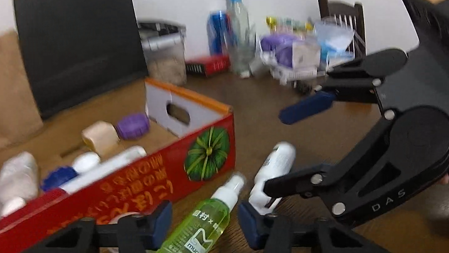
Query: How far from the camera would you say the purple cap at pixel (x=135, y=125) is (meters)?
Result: 0.355
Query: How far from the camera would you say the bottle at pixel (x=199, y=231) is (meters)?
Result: 0.166
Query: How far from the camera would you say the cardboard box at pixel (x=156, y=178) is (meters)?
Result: 0.203
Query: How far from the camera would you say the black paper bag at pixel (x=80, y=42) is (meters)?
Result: 0.380
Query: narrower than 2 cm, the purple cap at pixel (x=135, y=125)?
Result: No
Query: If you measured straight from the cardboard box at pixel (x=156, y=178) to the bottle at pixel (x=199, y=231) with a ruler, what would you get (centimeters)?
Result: 6.5
